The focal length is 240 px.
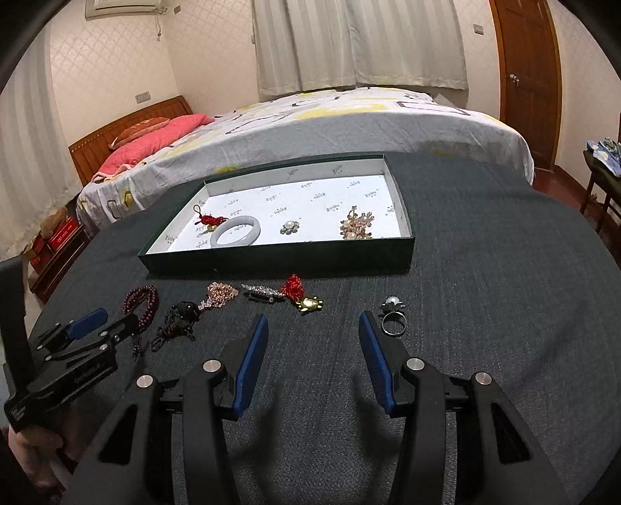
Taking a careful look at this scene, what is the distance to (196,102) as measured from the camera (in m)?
1.72

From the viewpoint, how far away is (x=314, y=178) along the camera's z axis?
0.37 meters

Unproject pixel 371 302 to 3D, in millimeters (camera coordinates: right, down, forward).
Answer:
(47, 34, 189)

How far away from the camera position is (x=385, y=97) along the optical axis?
31.91 inches

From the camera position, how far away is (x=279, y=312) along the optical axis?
0.20 metres

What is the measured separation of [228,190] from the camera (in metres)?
0.40

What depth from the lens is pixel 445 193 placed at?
29.3cm

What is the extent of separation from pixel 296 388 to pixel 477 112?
0.86 meters

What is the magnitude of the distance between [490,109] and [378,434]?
2.31m

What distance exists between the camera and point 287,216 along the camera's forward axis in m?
0.31

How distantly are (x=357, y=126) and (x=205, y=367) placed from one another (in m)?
0.55

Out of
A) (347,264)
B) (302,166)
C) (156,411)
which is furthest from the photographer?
(302,166)

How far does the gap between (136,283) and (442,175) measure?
0.51 metres

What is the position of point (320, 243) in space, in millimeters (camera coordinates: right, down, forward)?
(5, -15, 199)

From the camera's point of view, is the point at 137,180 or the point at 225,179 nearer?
the point at 225,179

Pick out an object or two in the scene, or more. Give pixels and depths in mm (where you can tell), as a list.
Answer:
- ring [393,315]
- silver clip [262,291]: 206 mm
- low cabinet [62,262]
- wooden door [532,78]
- gold chain [221,293]
- round table [505,272]: 176 mm

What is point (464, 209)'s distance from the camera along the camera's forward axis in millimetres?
256

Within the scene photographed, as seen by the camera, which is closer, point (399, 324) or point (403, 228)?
point (399, 324)
